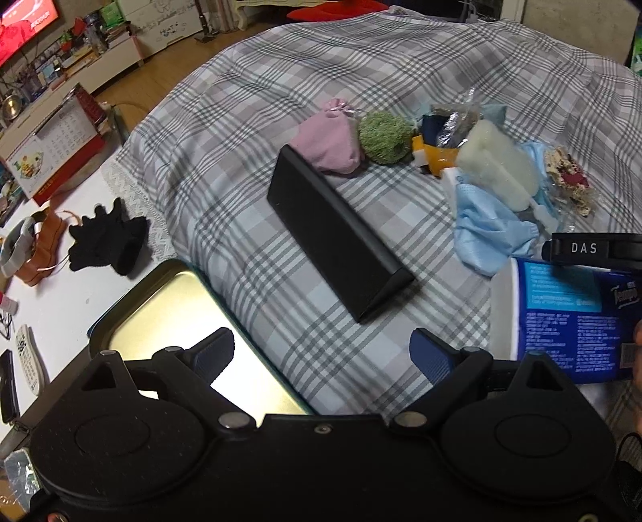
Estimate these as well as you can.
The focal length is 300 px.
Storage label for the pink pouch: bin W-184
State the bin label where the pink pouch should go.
The pink pouch should go in bin W-184.
What's the distance from my viewpoint to the point at 570,317? A rough figure will do. Tell me briefly.
That's 0.16 m.
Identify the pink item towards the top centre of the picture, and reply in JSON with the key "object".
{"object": "small pink fabric pouch"}
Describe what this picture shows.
A black gripper reaches over a bed with a checked cover holding a black wedge-shaped object, small pouches and a blue box, beside a white surface with a shiny tray, a black glove and a desk calendar.
Estimate the camera's range to point 201,208. A rough figure will do. Tell me briefly.
Somewhere near 0.33 m.
how far away is the plaid bed cover at 257,132 from the camera in this shot
A rough figure will do. Tell me briefly.
It's 0.36 m away.
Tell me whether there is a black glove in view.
Yes, there is.
